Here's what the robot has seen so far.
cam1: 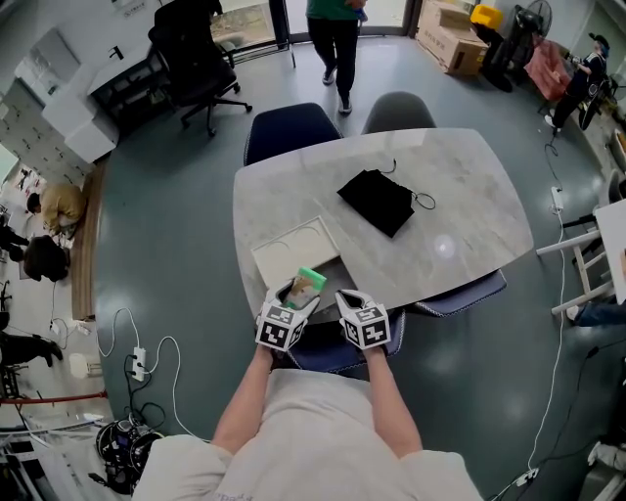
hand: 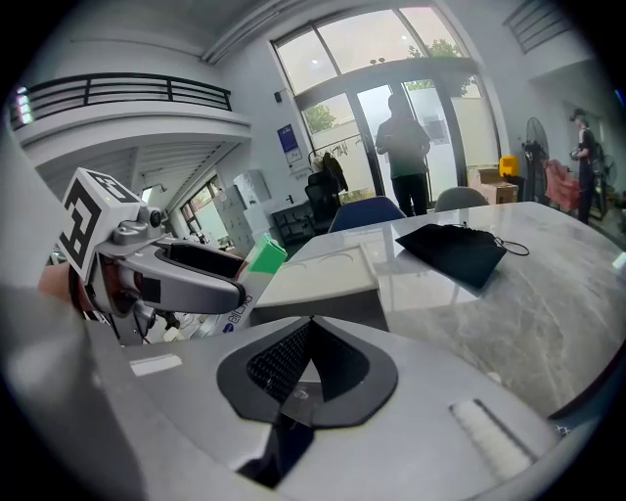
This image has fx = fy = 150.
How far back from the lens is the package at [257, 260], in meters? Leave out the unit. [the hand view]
0.12
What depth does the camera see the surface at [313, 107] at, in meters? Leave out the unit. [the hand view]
2.03
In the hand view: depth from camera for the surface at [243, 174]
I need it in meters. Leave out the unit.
2.48
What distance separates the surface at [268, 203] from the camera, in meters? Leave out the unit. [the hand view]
2.73
